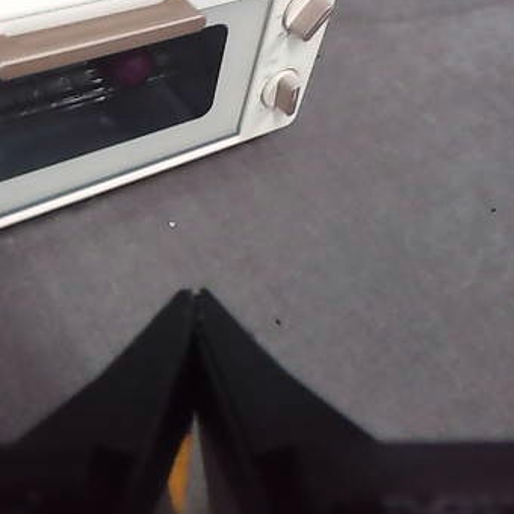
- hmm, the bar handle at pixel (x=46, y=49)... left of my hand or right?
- left
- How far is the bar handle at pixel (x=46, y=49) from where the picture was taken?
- 378 mm
